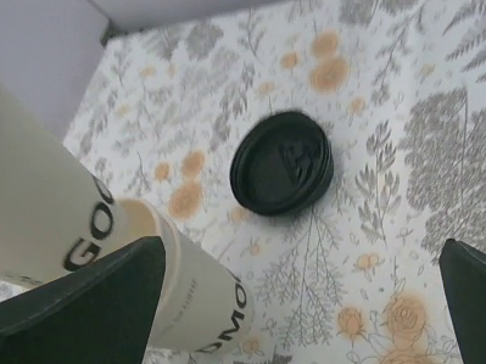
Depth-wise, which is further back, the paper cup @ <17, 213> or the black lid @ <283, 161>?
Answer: black lid
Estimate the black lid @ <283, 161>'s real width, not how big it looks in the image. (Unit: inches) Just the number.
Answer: 3.5
